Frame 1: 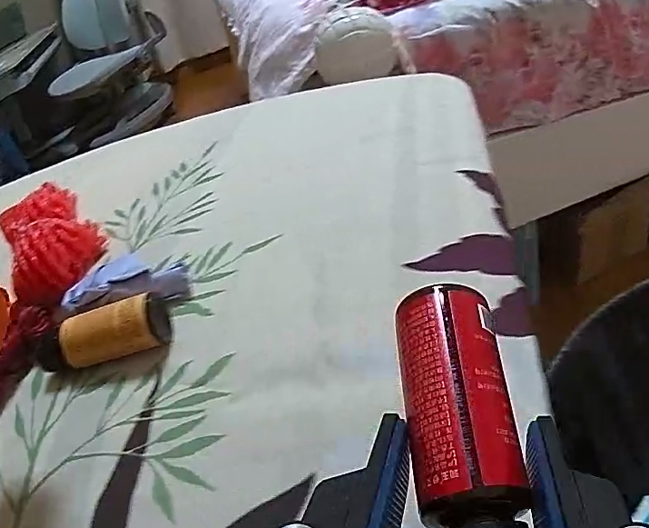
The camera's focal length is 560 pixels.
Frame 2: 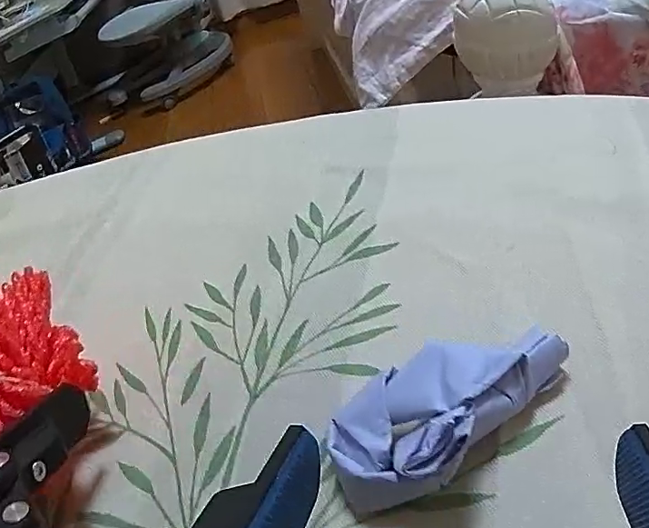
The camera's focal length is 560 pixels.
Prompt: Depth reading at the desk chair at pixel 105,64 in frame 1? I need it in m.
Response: 2.187

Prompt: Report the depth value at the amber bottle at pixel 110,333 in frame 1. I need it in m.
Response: 0.229

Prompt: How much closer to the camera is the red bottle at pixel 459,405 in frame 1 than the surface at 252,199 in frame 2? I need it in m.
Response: 0.157

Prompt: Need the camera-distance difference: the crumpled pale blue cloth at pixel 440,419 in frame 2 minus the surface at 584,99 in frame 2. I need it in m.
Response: -0.129

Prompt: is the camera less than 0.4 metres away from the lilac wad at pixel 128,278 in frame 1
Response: yes

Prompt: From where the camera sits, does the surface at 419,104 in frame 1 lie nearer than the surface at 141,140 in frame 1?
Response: yes

